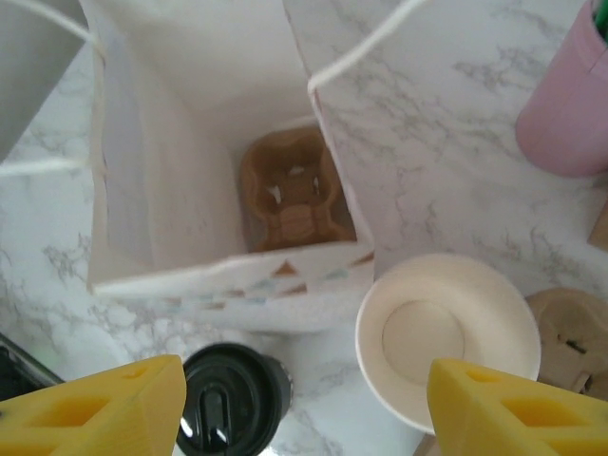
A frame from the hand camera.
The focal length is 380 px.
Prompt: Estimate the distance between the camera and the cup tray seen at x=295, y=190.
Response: 43.1 cm

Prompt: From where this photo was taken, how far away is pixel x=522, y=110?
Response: 39.4 cm

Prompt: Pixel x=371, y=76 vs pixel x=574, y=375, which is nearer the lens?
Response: pixel x=574, y=375

